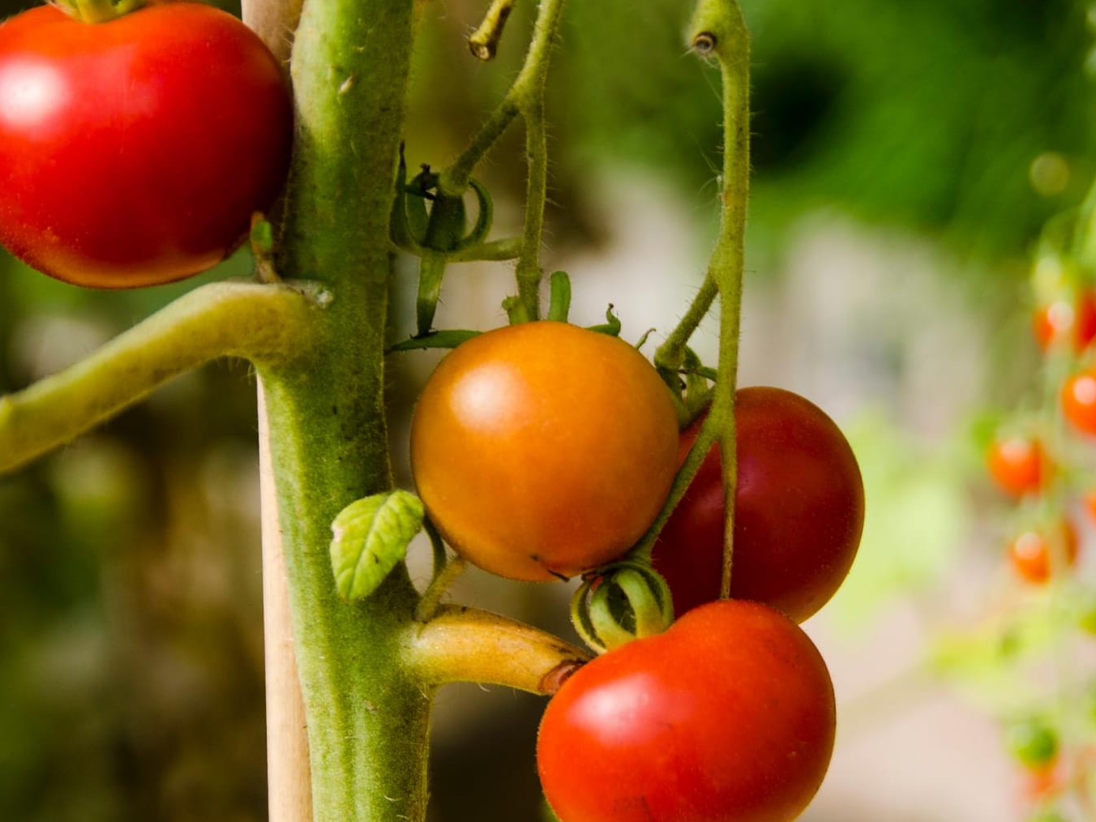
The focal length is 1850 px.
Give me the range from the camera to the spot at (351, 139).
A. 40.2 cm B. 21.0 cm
A

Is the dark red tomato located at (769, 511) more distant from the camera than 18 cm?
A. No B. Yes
B

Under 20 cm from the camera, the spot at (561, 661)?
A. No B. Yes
A

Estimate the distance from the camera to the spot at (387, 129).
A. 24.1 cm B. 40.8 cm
B

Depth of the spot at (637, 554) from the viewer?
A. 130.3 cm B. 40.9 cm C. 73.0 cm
B

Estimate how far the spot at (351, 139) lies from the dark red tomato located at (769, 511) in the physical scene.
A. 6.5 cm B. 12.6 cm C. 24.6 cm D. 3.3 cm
B

